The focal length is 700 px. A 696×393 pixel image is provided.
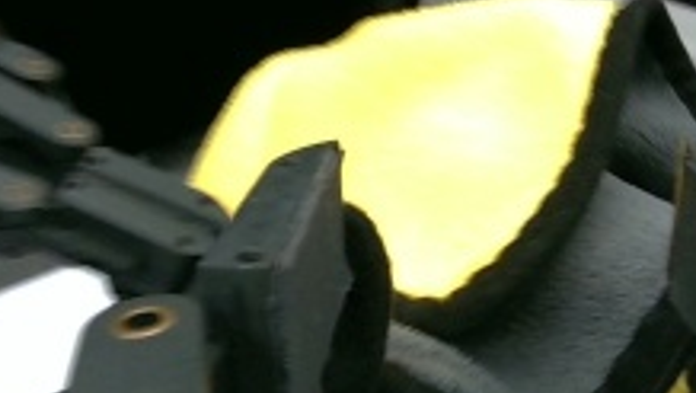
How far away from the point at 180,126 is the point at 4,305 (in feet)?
4.048

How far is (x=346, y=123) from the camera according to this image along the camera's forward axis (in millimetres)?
218

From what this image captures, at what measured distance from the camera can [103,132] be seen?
5.346ft

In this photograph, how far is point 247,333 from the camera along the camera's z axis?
0.074 meters

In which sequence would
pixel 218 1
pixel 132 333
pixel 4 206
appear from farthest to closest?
pixel 218 1 → pixel 4 206 → pixel 132 333

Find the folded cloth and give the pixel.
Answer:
(461, 138)

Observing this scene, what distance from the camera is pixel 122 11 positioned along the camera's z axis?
148.8 centimetres

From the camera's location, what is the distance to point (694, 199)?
8.7 centimetres

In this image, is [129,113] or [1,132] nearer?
[1,132]

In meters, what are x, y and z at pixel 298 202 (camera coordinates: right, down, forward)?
(-0.006, 0.001, 0.085)

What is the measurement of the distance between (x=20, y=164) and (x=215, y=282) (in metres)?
0.133

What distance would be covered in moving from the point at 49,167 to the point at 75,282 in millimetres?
405

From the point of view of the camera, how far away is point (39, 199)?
0.169 meters

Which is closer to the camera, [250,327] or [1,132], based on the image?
[250,327]

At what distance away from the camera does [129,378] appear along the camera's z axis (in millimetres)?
63

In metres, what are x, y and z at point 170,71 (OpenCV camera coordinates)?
(-0.394, -0.285, 1.628)

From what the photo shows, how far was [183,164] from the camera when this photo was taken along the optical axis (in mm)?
1910

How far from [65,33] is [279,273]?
1.511m
